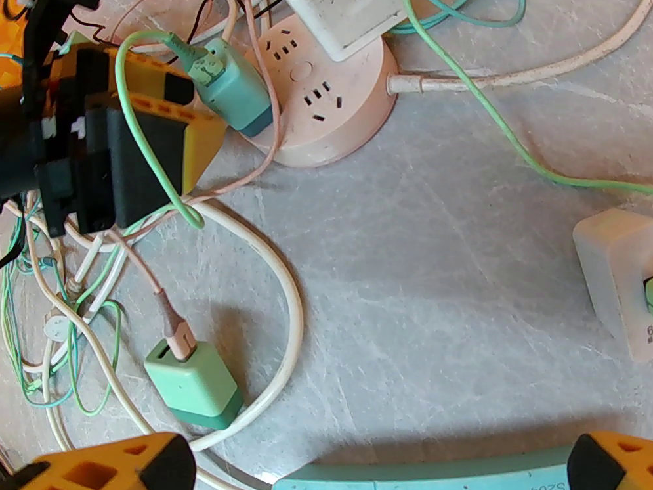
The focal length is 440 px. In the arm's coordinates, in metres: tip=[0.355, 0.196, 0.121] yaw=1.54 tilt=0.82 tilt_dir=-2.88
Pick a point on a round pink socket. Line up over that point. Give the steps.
Round pink socket: at (330, 125)
Going straight down, the gripper lands at: (448, 405)
Offset right in the image ≈ -0.049 m
Offset up in the image ≈ 0.139 m
Image right, in the arm's axes = (cos(yaw), sin(yaw)) = (cos(1.54), sin(1.54)) = (0.031, 1.000)
Image up, in the arm's axes = (-sin(yaw), cos(yaw)) = (-1.000, 0.031)
Move = offset right × image right + offset up × image up = -0.049 × (0.031, 1.000) + 0.139 × (-1.000, 0.031) = (-0.141, -0.045) m
Target = tip + move = (0.355, 0.196) + (-0.141, -0.045) = (0.214, 0.151) m
Distance to move = √((-0.141)² + (-0.045)²) = 0.148 m
Lined up before moving (within 0.02 m)? 0.148 ≥ 0.02, so no
